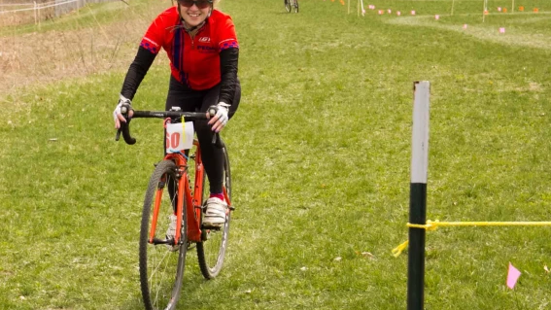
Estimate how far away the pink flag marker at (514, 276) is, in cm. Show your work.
Edges: (513, 265), (510, 289)
Actual span across the view ≈ 12.5 cm
Apparent span = √((513 − 510)² + (289 − 265)²) = 24 px
Focal length ≈ 870 px
Depth = focal length × actual span / apparent span = 870 × 12.5 / 24 = 453.1 cm
